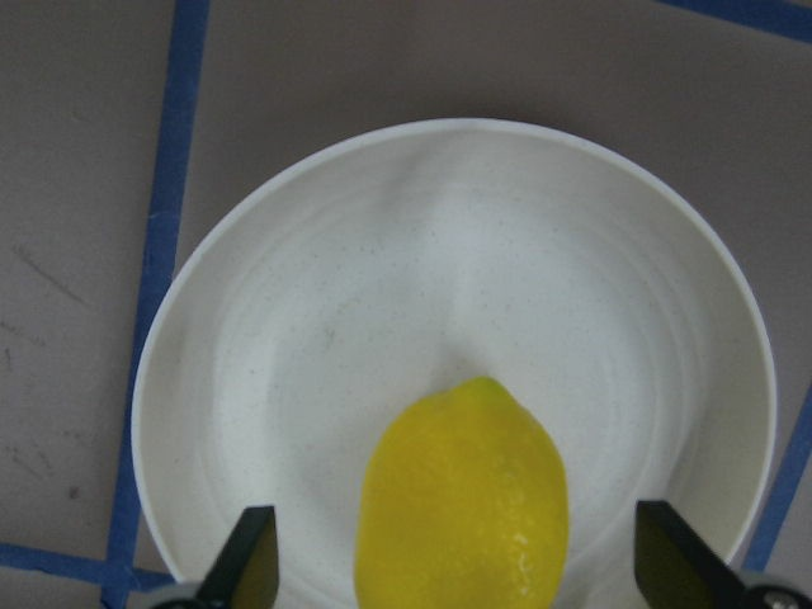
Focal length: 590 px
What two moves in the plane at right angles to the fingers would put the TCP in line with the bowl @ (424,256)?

0.3 in to the left; 2.8 in up

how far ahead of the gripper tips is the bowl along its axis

1.4 in

